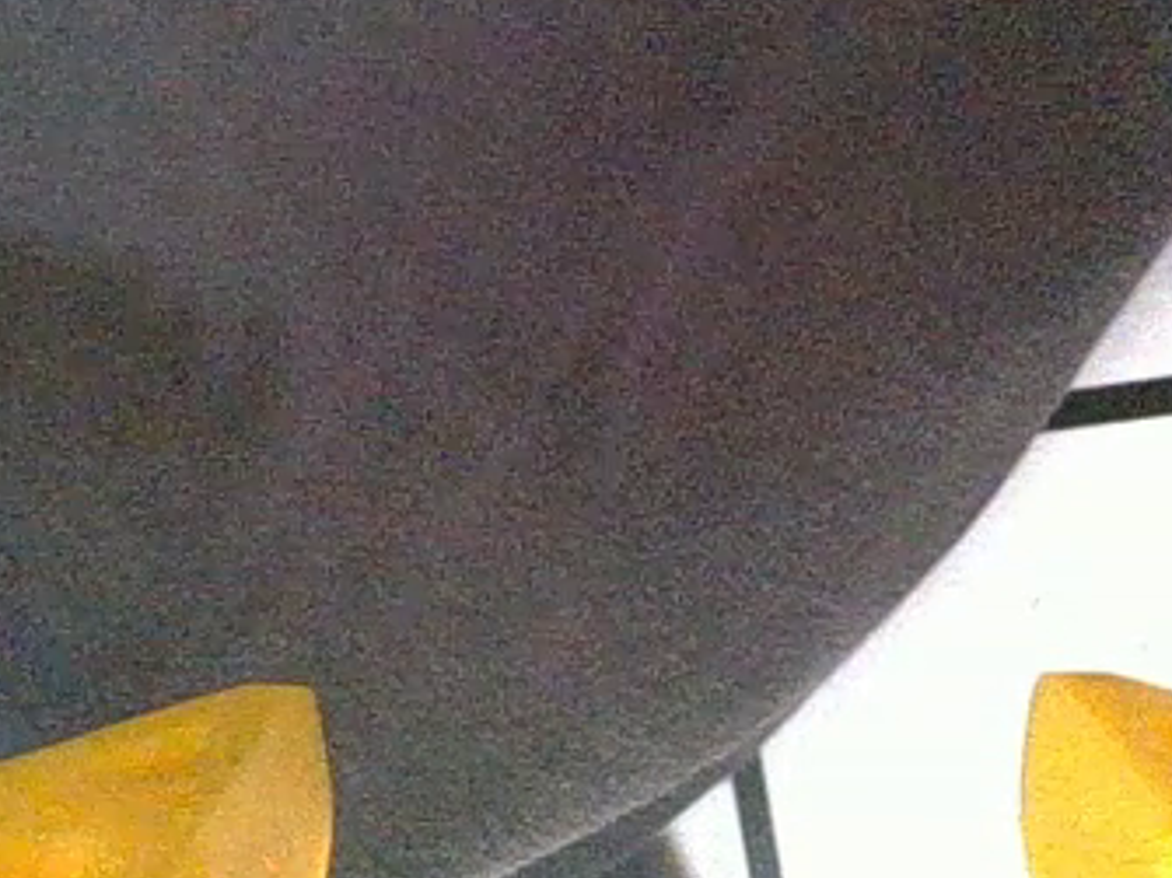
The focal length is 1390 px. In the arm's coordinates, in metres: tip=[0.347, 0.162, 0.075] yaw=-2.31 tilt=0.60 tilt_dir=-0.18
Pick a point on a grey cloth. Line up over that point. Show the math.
Grey cloth: at (383, 54)
Where the gripper would land: (858, 577)
Error right in the picture ≈ -0.057 m
Error up in the picture ≈ 0.061 m
Picture right, in the arm's axes = (cos(yaw), sin(yaw)) = (cos(-2.31), sin(-2.31)) = (-0.674, -0.739)
Picture up, in the arm's axes = (-sin(yaw), cos(yaw)) = (0.739, -0.674)
Move = error right · picture right + error up · picture up = -0.057 · (-0.674, -0.739) + 0.061 · (0.739, -0.674) = (0.083, 0.001) m
Goal = tip + move = (0.347, 0.162) + (0.083, 0.001) = (0.430, 0.163) m
Length of the move = √(0.083² + 0.001²) = 0.083 m
Already lined up (within 0.02 m)? 0.083 ≥ 0.02, so no
